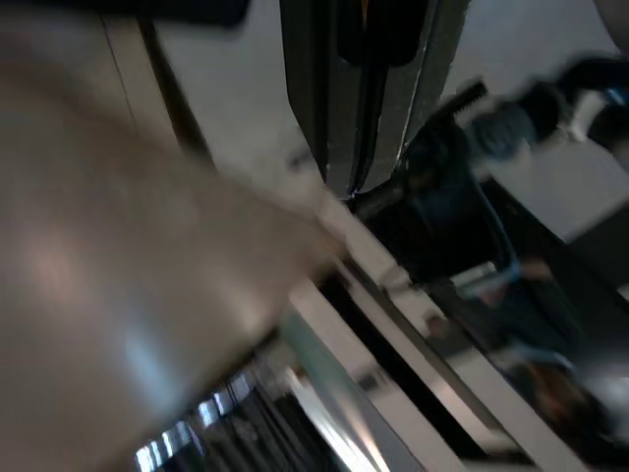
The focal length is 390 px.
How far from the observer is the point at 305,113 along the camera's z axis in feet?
0.273

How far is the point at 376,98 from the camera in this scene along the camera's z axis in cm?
7.2

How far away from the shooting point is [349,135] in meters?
0.079

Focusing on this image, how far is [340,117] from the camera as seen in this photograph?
0.078 m

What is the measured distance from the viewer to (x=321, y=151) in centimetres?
8.5

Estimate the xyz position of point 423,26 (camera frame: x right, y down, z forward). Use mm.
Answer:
(18, -36, 64)

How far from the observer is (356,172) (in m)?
0.084

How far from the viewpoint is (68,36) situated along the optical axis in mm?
865

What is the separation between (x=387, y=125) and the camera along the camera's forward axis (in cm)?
7.7

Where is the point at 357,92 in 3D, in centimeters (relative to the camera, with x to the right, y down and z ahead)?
(0.8, -2.8, 7.2)

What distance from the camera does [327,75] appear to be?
0.233 feet
